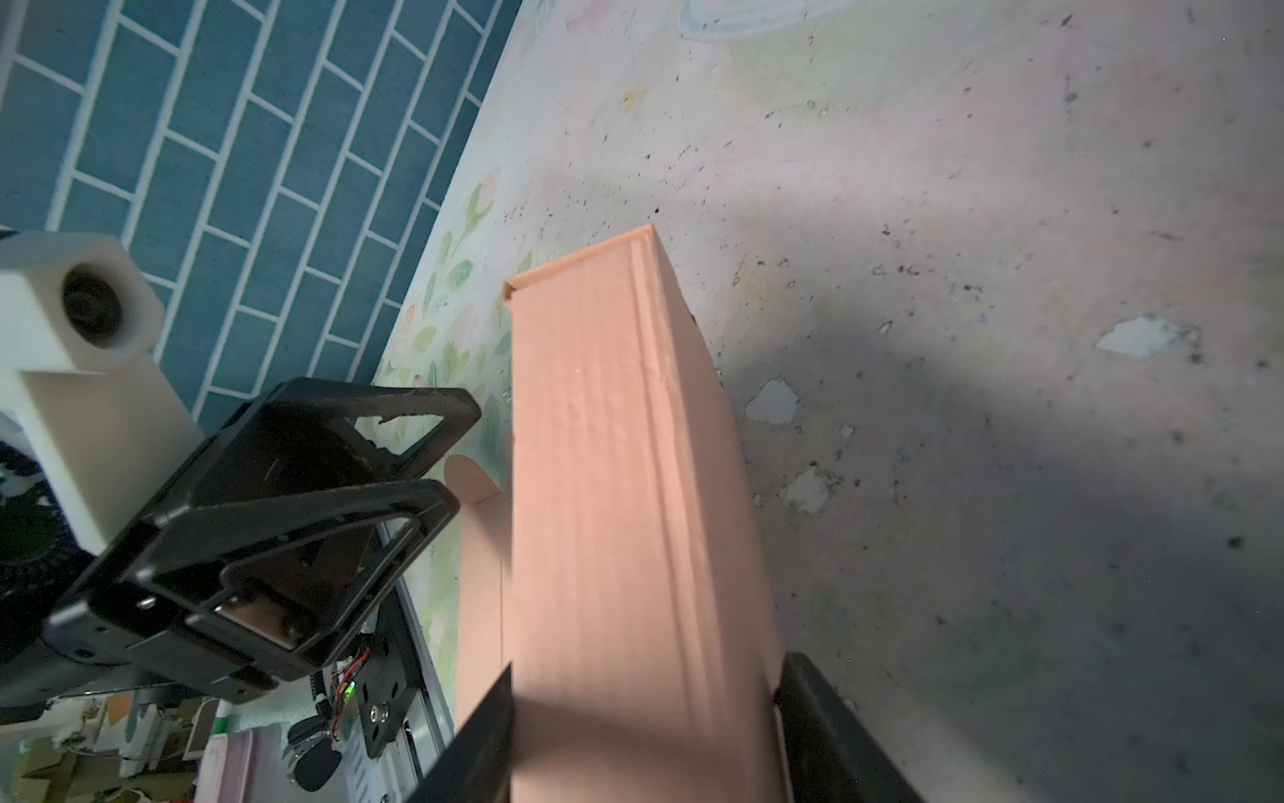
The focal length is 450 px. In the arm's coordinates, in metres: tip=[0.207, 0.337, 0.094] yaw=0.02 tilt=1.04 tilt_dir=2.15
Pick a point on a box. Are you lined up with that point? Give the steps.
Box: pixel (635, 631)
Spot straight below the gripper: (648, 679)
Offset right in the image ≈ 0.013 m (measured in the arm's xy plane; from this camera angle, the point appears left of the landing spot)
Offset up in the image ≈ 0.010 m
Image right, in the arm's axes = (cos(yaw), sin(yaw)) = (cos(0.02), sin(0.02)) = (1.000, 0.020)
Image up, in the arm's axes = (-sin(yaw), cos(yaw)) = (-0.020, 1.000)
Move = offset right × image right + offset up × image up = 0.013 × (1.000, 0.020) + 0.010 × (-0.020, 1.000) = (0.013, 0.010) m
New position = tip + move = (0.207, 0.337) + (0.013, 0.010) = (0.220, 0.347) m
Distance to move = √(0.013² + 0.010²) = 0.016 m
Lined up (within 0.02 m)? 0.016 < 0.02, so yes
